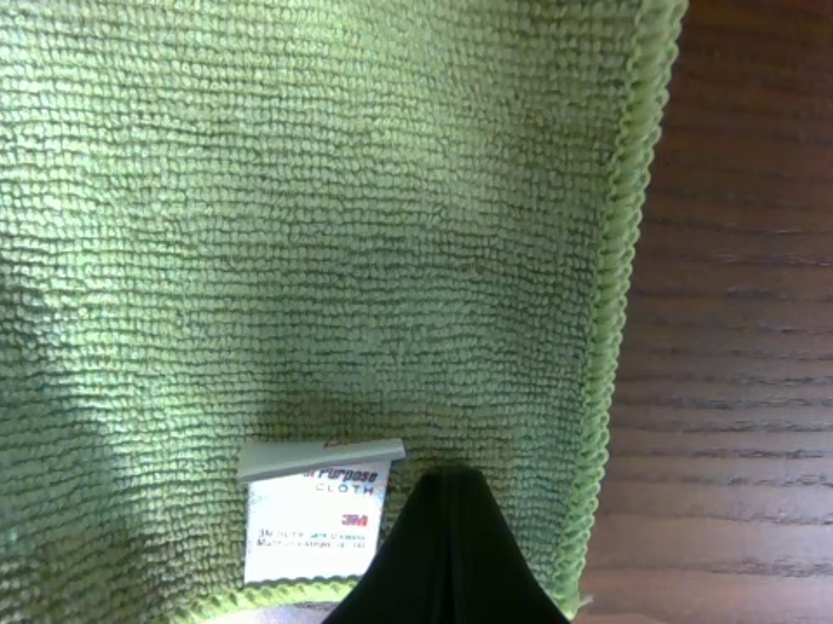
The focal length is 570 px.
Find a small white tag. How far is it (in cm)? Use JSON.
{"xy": [313, 527], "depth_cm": 8.9}
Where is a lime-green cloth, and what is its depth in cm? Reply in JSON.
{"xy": [266, 210], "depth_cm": 7.7}
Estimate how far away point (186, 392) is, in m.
0.08
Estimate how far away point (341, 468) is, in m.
0.09
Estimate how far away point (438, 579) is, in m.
0.07
